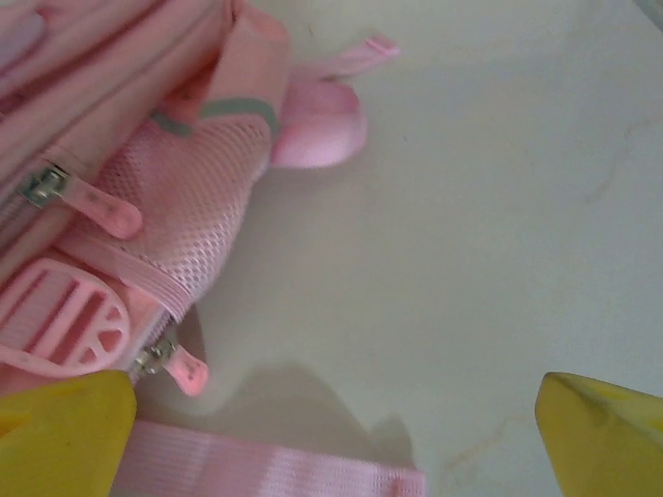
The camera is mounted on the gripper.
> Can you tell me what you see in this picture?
I see part of a pink bag with a mesh side pocket and zips, lying on a pale, glossy surface, with my yellow gripper fingers at the bottom corners.
> Quick one: lateral offset from the jaws to the loose strap seen at x=270, y=469 in inches?
It's 0.9 inches left.
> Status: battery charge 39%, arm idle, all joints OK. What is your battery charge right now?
It's at 39%.
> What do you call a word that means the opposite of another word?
It's called an antonym.
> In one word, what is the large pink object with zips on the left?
Bag
> For the tool to point directly at the loose strap seen at x=270, y=469, does it move up or down in the camera picture?
Down, in its own frame.
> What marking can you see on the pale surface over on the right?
It has faint, brownish vein-like lines.
